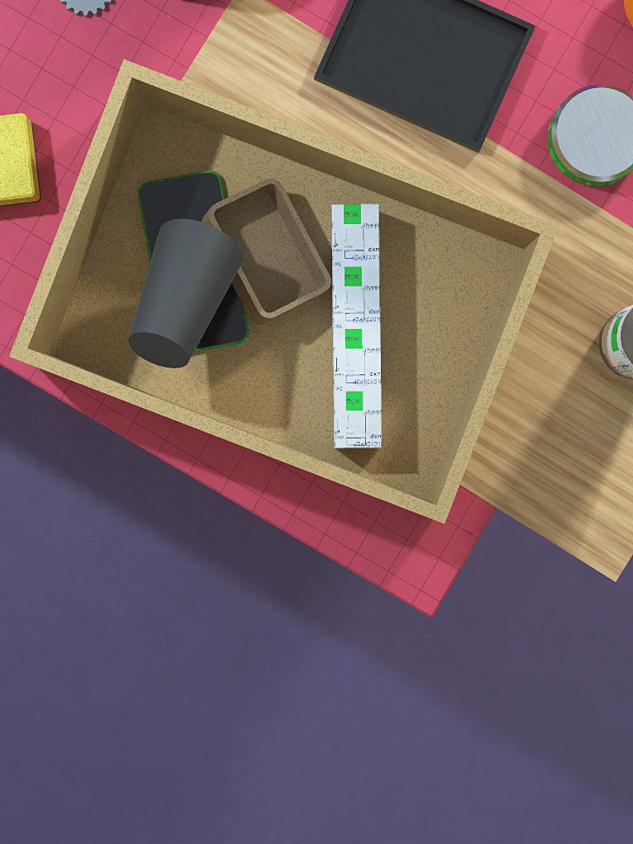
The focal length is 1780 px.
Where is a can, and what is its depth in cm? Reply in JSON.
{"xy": [593, 135], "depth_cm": 153.3}
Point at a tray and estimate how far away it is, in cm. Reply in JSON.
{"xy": [269, 251], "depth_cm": 155.2}
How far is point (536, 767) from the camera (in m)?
2.308
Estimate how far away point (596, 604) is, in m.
2.310
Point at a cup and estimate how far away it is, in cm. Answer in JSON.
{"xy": [182, 290], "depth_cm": 144.3}
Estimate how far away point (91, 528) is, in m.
2.312
